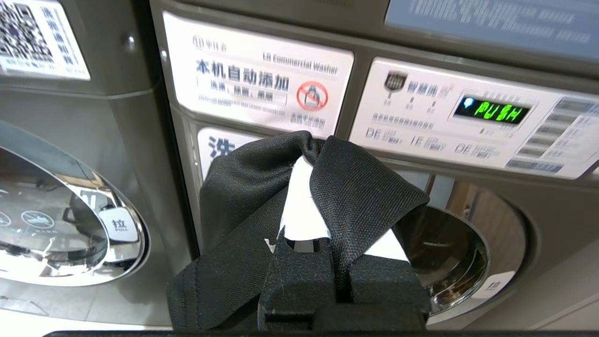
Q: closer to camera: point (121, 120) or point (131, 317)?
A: Point (121, 120)
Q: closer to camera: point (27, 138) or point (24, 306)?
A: Point (27, 138)
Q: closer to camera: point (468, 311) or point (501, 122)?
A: Point (501, 122)
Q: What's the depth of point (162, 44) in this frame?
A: Approx. 12.6 inches
